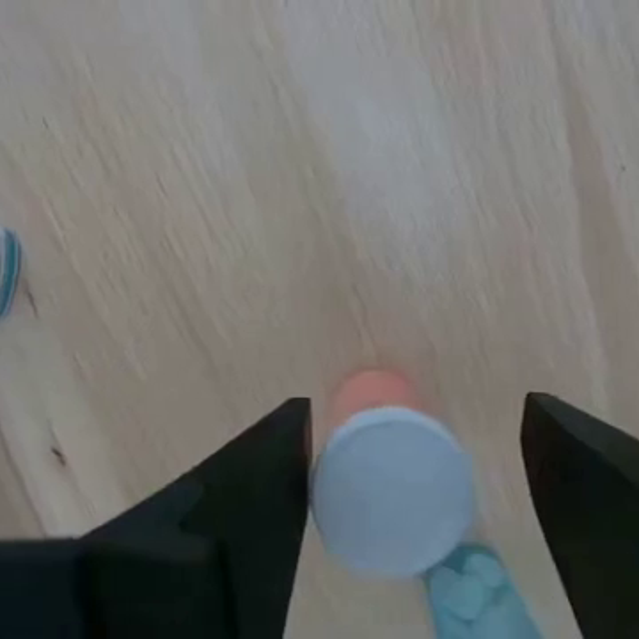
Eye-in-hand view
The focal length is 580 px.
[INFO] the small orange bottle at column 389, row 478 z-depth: 4 inches
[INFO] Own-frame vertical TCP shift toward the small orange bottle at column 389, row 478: down
